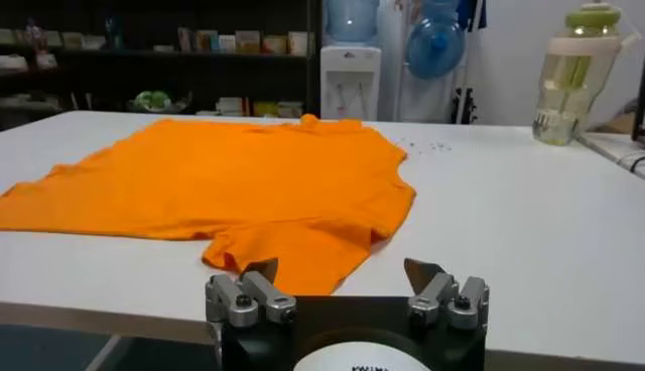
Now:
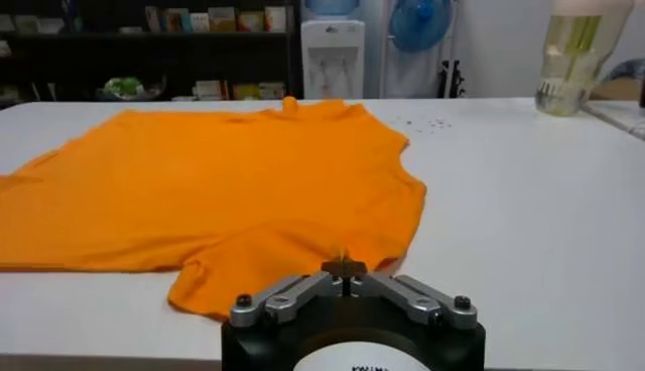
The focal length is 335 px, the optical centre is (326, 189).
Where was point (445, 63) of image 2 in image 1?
[458, 90]
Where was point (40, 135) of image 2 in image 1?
[86, 140]
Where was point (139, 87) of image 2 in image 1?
[167, 100]
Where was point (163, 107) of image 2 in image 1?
[196, 118]
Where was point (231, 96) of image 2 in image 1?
[251, 112]
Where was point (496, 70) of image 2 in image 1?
[508, 99]
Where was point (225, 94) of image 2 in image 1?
[246, 110]
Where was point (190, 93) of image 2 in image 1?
[214, 108]
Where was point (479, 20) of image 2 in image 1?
[492, 51]
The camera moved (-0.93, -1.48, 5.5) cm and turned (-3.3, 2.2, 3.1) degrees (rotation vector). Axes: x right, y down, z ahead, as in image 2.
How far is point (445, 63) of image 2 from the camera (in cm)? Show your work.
Match in image 1: (458, 90)
Lens distortion: small
With the camera's turn undone = (458, 90) rotated by (3.3, -2.2, -3.1) degrees = (440, 63)
Parallax in x = 440 - 445 = -5 px, too small to triangulate
Depth ≈ 179.8 cm
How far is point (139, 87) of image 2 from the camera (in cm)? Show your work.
Match in image 1: (167, 100)
Lens distortion: small
With the camera's turn undone = (167, 100) rotated by (3.3, -2.2, -3.1) degrees = (143, 86)
Parallax in x = 143 - 139 = 4 px, too small to triangulate
Depth ≈ 180.0 cm
